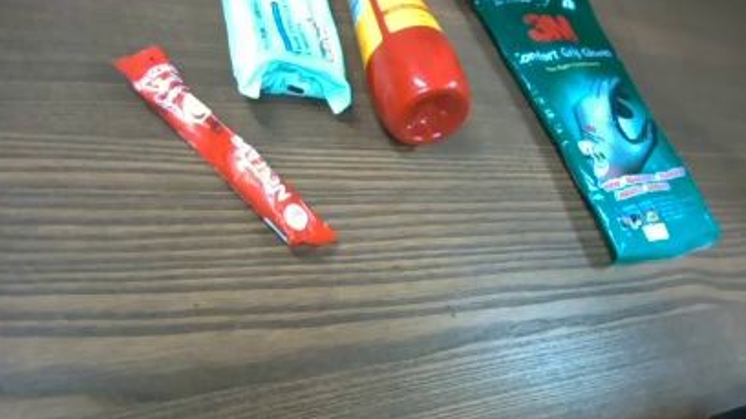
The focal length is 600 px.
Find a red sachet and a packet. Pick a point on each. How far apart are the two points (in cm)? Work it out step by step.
Red sachet: at (233, 158), depth ~ 33.0 cm
Packet: at (282, 30), depth ~ 35.7 cm
Gap in the image plane ~ 8.7 cm
Depth gap = 35.7 - 33.0 = 2.7 cm
Straight-line distance = sqrt(gap in the image plane**2 + depth gap**2) = sqrt(8.7**2 + 2.7**2) = 9.1 cm
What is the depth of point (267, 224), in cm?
33.9
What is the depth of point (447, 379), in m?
0.346
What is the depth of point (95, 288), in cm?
28.9
